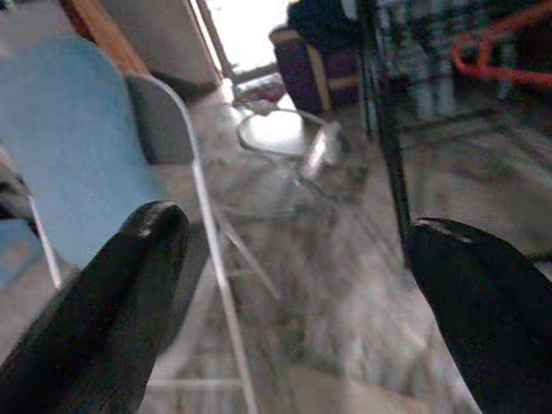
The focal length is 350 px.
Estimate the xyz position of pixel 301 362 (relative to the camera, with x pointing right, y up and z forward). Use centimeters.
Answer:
(5.4, -38.5, 86.5)

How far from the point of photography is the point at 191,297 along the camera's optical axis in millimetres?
617

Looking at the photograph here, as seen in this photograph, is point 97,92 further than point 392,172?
No

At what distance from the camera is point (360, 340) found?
86.6cm

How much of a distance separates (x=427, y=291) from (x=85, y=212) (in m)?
0.673

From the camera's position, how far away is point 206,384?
0.843m

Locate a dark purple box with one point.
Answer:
[323,70]

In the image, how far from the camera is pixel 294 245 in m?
1.168

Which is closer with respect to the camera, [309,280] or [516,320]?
[516,320]

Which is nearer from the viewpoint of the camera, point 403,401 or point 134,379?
point 134,379

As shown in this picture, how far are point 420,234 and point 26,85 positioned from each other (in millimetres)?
719

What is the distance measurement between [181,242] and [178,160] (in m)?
0.588

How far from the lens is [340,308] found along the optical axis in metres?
0.944

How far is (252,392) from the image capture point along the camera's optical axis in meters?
0.714

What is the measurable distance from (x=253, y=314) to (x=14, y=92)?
75.3cm

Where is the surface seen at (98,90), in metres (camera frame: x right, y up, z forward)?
(-0.304, 0.197, 0.582)

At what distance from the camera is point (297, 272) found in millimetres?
1078

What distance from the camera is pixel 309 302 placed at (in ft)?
3.227
